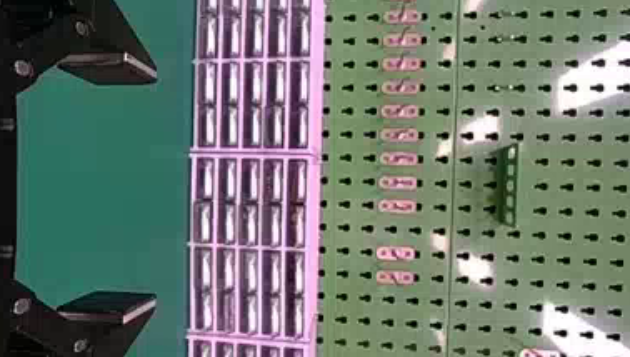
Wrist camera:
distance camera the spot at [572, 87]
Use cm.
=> Roughly 72.8 cm from the viewpoint.
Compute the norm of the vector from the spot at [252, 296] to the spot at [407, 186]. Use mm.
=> ~378 mm
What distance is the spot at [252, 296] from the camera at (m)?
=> About 0.640 m from the camera.
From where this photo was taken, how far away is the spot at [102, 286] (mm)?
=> The spot at [102, 286] sits about 445 mm away.
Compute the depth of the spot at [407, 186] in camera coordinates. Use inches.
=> Close to 29.5 in.
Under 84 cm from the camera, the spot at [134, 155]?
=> Yes
